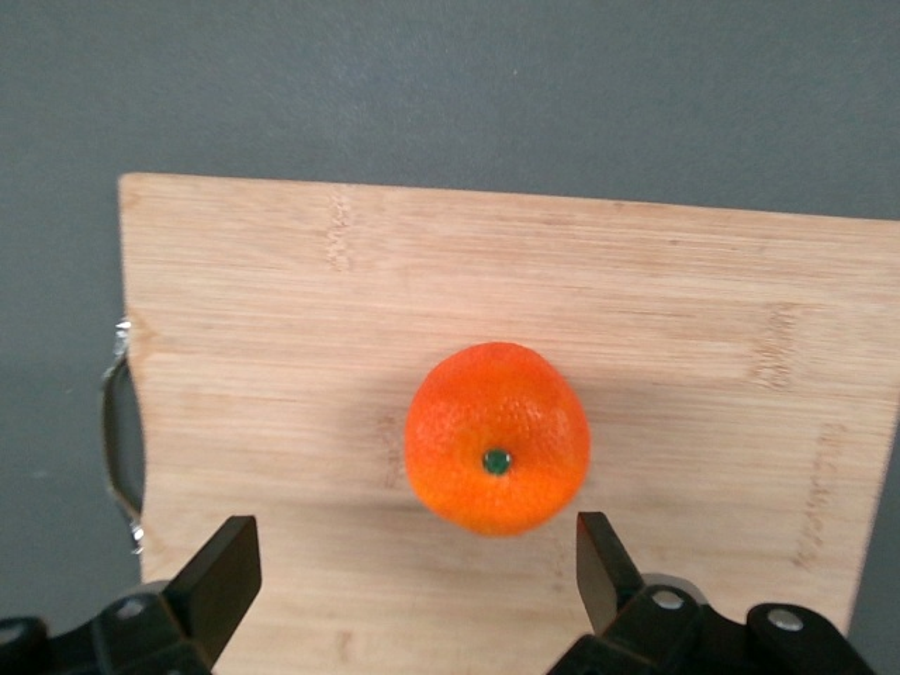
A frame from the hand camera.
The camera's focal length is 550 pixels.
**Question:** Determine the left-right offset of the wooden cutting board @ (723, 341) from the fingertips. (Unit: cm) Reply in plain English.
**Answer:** Roughly 12.1 centimetres right.

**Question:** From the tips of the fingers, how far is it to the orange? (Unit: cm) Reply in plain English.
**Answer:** About 4.4 centimetres straight-line.

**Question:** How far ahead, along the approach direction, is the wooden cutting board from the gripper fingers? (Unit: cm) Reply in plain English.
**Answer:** About 6.4 centimetres along the axis.

